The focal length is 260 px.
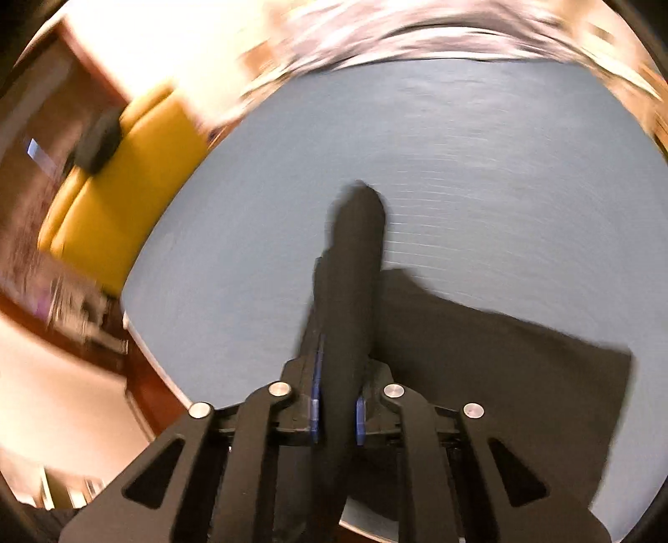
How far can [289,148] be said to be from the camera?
2.005ft

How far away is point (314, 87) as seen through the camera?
0.880 metres

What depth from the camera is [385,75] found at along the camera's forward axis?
0.699 metres

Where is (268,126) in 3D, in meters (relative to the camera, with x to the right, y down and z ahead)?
(-0.247, -0.544, 0.796)

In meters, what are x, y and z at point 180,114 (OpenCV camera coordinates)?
(-0.649, -0.676, 0.765)

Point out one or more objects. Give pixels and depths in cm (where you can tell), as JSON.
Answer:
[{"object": "pants", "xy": [355, 267]}, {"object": "yellow armchair", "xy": [125, 196], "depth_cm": 68.1}, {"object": "cloth", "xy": [522, 376], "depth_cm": 18.2}, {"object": "bed", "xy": [480, 167], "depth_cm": 34.4}]

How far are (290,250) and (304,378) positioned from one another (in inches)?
13.06

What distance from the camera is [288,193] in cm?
49.6

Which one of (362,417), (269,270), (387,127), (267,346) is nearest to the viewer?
(362,417)

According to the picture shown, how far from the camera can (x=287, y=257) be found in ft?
1.324

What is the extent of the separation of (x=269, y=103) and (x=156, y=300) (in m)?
1.029

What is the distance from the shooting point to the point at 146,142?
680 millimetres

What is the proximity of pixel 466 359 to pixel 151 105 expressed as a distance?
47.81 inches

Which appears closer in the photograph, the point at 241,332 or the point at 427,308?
the point at 427,308

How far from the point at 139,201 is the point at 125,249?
0.190m

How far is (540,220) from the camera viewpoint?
26.4cm

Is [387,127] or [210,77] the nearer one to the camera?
[387,127]

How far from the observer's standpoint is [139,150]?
0.666 m
